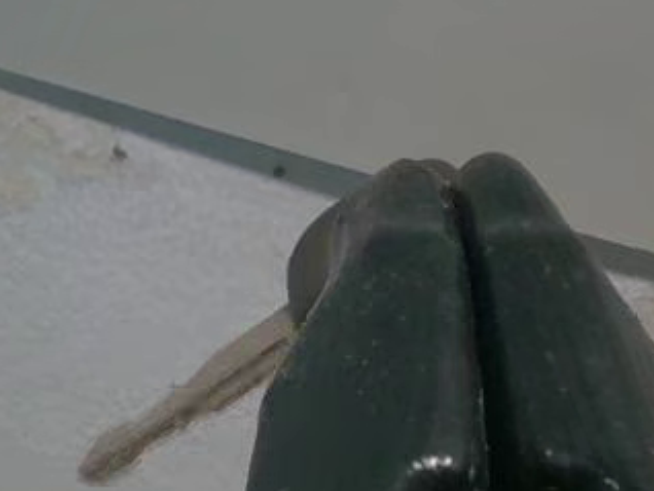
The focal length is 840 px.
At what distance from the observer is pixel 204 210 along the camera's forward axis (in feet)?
0.829

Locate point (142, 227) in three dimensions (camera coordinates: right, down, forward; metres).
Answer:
(-0.057, -0.007, 0.263)

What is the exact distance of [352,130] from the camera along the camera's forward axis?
0.222 m

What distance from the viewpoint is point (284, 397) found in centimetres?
6.5

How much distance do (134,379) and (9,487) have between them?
0.087 m

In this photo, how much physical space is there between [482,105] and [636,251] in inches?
2.24

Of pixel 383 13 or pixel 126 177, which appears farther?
pixel 126 177

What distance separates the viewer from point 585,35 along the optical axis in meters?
0.191

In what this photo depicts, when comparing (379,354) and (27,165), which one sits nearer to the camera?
(379,354)

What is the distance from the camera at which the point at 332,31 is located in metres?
0.211

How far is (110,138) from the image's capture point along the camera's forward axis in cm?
25.1

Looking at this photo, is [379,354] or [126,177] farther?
[126,177]

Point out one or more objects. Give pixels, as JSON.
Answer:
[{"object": "key", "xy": [200, 395]}]

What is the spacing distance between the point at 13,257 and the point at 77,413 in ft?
0.206

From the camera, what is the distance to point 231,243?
255 millimetres

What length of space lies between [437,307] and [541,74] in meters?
0.147

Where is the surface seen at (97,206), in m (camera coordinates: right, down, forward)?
(-0.072, -0.013, 0.264)

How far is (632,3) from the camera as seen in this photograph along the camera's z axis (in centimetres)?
18.4
